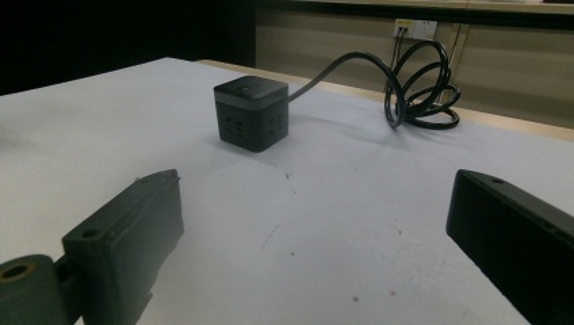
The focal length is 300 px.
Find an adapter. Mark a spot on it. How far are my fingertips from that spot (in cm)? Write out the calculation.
Where the fingertips would meet: pixel (309, 179), depth ~ 11.2 cm
Adapter: pixel (252, 98), depth ~ 27.0 cm
Ahead = object depth - fingertip depth = 27.0 - 11.2 = 15.8 cm
Right of the fingertips ~ -4.0 cm
Down from the fingertips ~ -6.5 cm
Total distance = sqrt(ahead**2 + right**2 + down**2) = sqrt(15.8**2 + (-4.0)**2 + (-6.5)**2) = 17.5 cm
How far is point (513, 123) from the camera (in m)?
0.40
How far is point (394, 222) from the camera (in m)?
0.21
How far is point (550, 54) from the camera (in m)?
1.12
